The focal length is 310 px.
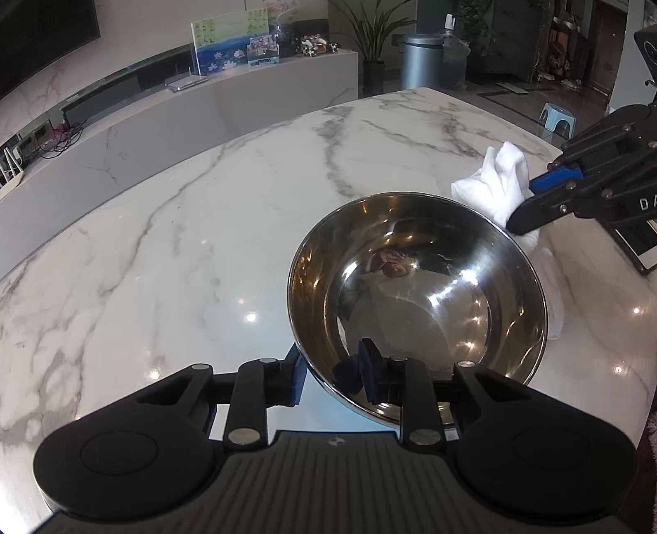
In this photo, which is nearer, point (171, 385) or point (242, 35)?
point (171, 385)

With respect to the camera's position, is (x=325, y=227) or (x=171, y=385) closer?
(x=171, y=385)

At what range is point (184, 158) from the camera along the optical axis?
1.198m

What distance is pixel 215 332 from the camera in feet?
0.683

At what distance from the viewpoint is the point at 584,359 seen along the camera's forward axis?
175 millimetres

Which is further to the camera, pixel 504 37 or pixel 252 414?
pixel 504 37

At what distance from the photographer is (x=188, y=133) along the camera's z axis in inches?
44.93

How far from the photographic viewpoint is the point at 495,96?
180.3cm

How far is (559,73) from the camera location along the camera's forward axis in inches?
100.01

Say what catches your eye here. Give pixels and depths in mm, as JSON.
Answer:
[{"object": "shiny steel bowl", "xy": [420, 296], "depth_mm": 188}, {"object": "marble table", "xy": [164, 247], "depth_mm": 268}, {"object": "grey bin", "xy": [420, 61], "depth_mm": 1408}, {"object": "cloth", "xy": [494, 181], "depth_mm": 166}, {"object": "blue stool", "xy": [556, 119], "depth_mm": 1377}]

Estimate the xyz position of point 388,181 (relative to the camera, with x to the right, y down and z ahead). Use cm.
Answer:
(6.4, -9.2, 31.9)

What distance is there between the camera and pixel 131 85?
3.465 ft

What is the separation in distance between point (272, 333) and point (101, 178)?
126.9cm

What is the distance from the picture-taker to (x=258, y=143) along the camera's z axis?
1.286 ft

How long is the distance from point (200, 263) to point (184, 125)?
3.780 feet

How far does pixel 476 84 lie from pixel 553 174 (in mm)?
2541

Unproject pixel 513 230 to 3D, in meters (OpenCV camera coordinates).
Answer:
(0.111, -0.023, 0.162)

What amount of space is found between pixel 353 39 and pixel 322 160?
1.647 meters
